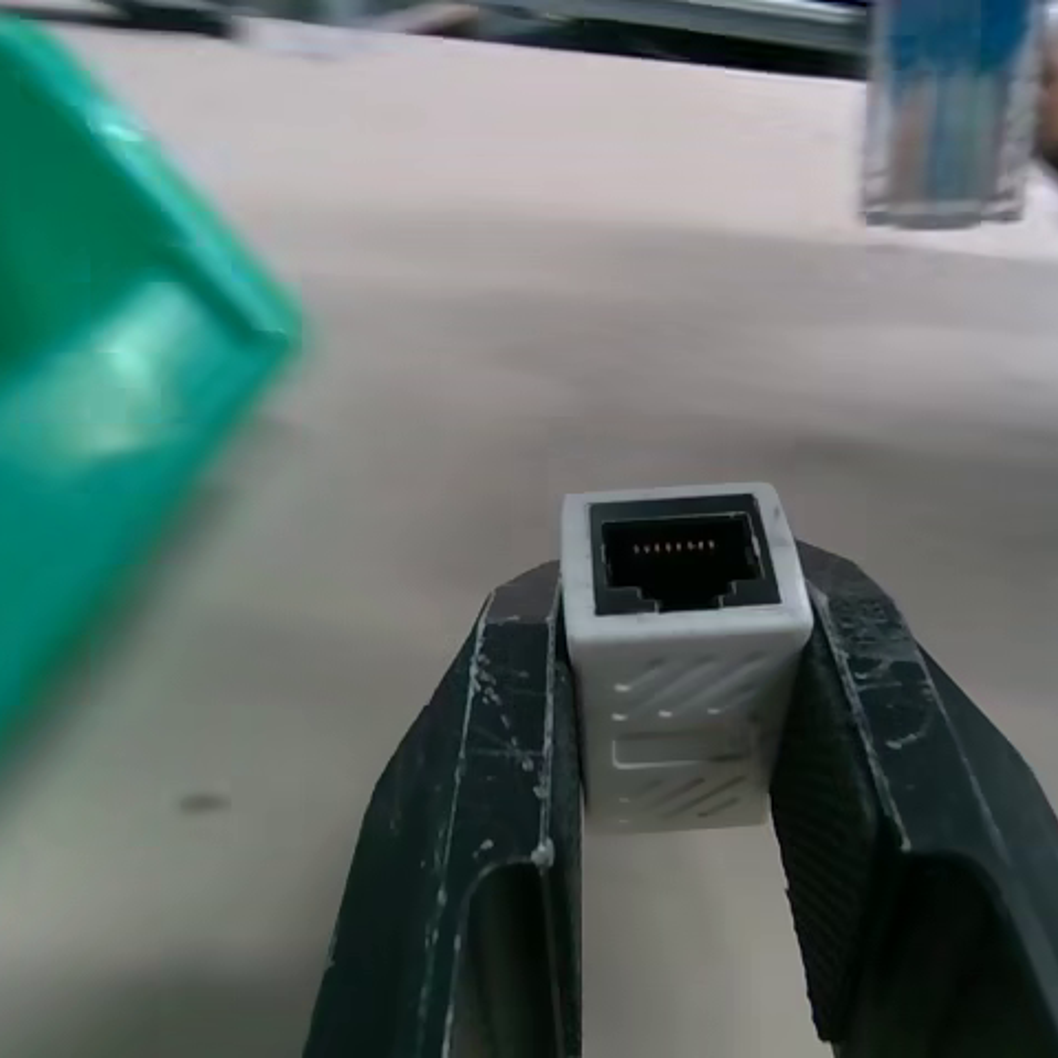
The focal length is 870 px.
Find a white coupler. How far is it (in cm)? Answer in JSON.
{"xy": [684, 640], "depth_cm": 7.3}
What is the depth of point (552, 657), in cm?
7.2
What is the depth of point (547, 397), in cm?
19.4
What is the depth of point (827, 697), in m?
0.068
